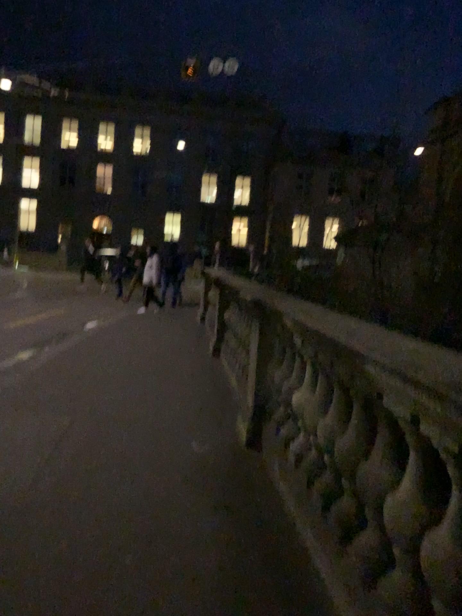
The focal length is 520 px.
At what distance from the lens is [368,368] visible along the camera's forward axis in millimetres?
1530

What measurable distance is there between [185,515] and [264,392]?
111 cm

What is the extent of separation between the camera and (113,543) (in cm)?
242

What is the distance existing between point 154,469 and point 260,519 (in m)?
0.89

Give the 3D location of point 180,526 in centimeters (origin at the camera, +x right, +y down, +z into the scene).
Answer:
(-25, 114, 260)

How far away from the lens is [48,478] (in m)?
3.12

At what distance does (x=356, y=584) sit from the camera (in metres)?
1.84

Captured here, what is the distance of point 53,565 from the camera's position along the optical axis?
7.34 ft

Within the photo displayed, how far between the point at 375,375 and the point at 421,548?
0.47 metres

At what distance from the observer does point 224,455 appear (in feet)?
11.9

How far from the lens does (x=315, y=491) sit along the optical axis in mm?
2477

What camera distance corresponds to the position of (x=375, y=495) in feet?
6.06

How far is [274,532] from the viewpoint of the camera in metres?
2.60

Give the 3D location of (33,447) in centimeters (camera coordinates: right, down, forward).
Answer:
(-138, 103, 362)

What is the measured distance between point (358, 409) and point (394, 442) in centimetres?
35

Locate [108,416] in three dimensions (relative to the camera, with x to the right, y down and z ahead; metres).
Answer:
(-1.02, 0.97, 4.34)
